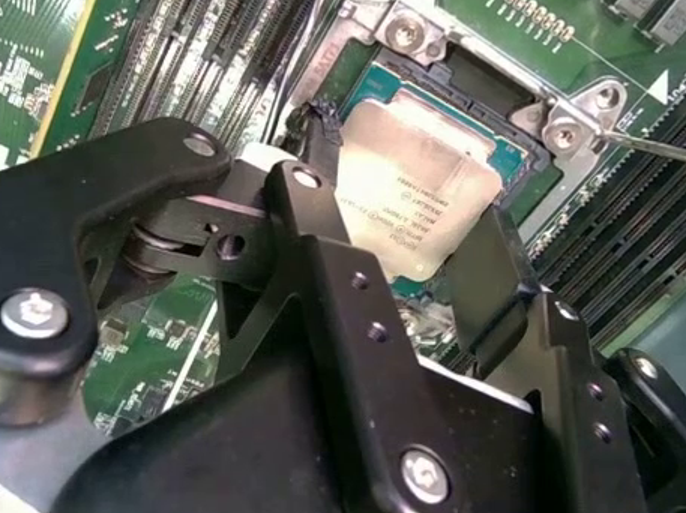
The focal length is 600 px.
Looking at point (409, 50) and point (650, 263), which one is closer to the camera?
point (409, 50)

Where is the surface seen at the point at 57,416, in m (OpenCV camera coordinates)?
(-0.031, 0.017, 0.066)

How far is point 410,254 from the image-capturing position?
0.16m

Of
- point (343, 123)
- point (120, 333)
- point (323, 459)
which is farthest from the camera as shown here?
point (120, 333)

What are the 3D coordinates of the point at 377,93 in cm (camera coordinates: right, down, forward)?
(0.8, -4.0, 14.3)

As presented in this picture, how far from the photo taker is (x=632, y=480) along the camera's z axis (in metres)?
0.08

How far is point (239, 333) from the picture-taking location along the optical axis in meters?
0.11

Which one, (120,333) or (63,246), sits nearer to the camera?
(63,246)

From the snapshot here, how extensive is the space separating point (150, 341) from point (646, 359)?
0.473 ft

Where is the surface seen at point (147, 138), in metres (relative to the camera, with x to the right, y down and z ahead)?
(-0.034, -0.021, 0.104)

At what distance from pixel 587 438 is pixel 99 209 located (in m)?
0.07

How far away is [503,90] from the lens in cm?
14.2

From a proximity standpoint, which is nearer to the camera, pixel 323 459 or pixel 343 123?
pixel 323 459

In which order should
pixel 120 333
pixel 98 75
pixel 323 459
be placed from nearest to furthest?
pixel 323 459 < pixel 98 75 < pixel 120 333

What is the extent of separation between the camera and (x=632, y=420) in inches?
4.35

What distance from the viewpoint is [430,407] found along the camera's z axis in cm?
7.4

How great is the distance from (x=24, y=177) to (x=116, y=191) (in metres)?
0.01

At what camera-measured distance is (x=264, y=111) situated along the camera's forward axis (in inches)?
5.80

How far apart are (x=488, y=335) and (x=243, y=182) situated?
0.06m

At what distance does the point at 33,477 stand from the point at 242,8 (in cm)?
10.8

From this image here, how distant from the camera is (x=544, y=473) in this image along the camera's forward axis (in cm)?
8.2

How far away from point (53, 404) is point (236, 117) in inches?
3.87

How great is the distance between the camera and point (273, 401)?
0.07 metres
